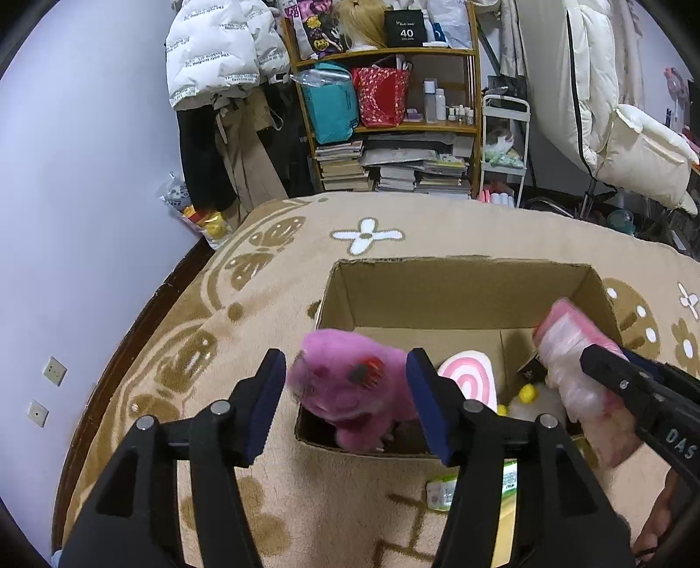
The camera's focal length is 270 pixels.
### Quick check: how far is the pink plush at [350, 384] from the cardboard box at [463, 284]?
14.2 cm

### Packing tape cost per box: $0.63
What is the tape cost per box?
The packing tape costs $0.63 per box.

### I want the one farther from the camera, the pink plush at [350, 384] or the cardboard box at [463, 284].
the cardboard box

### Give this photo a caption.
Black grippers work over an open box of colorful items in a lived-in bedroom.

### distance from camera to point [202, 245]?
121.0 cm

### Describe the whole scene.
An open cardboard box holding a pink plush and other items sits on a tan patterned blanket, with black gripper parts in the foreground. Behind it are a shelf with bags, bottles and stacked papers, a small white rack, and hanging clothes. A plain pale wall with two outlet plates is on the left.

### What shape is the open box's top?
The open top of the box is rectangular.

### How far is point [415, 229] located from point [529, 215]?
24.4 cm

